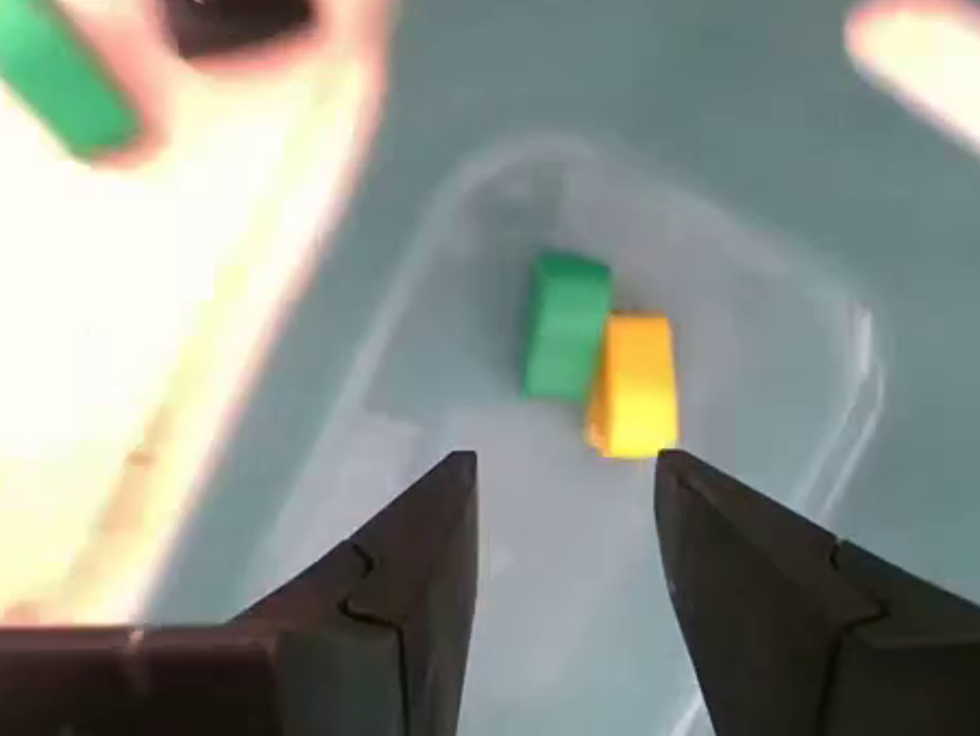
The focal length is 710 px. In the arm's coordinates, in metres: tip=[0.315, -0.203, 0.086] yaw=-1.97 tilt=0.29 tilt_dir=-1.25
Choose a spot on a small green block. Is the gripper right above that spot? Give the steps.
Small green block: at (562, 325)
Going straight down, the gripper lands at: (464, 369)
Offset right in the image ≈ 0.021 m
Offset up in the image ≈ 0.014 m
Image right, in the arm's axes = (cos(yaw), sin(yaw)) = (cos(-1.97), sin(-1.97)) = (-0.389, -0.921)
Image up, in the arm's axes = (-sin(yaw), cos(yaw)) = (0.921, -0.389)
Move = offset right · image right + offset up · image up = 0.021 · (-0.389, -0.921) + 0.014 · (0.921, -0.389) = (0.005, -0.025) m
New position = tip + move = (0.315, -0.203) + (0.005, -0.025) = (0.320, -0.228) m
Distance to move = √(0.005² + (-0.025)²) = 0.025 m
Lined up (within 0.02 m)? 0.025 ≥ 0.02, so no
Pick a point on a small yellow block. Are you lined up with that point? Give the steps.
Small yellow block: at (634, 384)
Going straight down, the gripper lands at: (464, 369)
Offset right in the image ≈ 0.039 m
Offset up in the image ≈ 0.000 m
Image right, in the arm's axes = (cos(yaw), sin(yaw)) = (cos(-1.97), sin(-1.97)) = (-0.389, -0.921)
Image up, in the arm's axes = (-sin(yaw), cos(yaw)) = (0.921, -0.389)
Move = offset right · image right + offset up · image up = 0.039 · (-0.389, -0.921) + 0.000 · (0.921, -0.389) = (-0.015, -0.036) m
New position = tip + move = (0.315, -0.203) + (-0.015, -0.036) = (0.300, -0.239) m
Distance to move = √((-0.015)² + (-0.036)²) = 0.039 m
Lined up (within 0.02 m)? 0.039 ≥ 0.02, so no
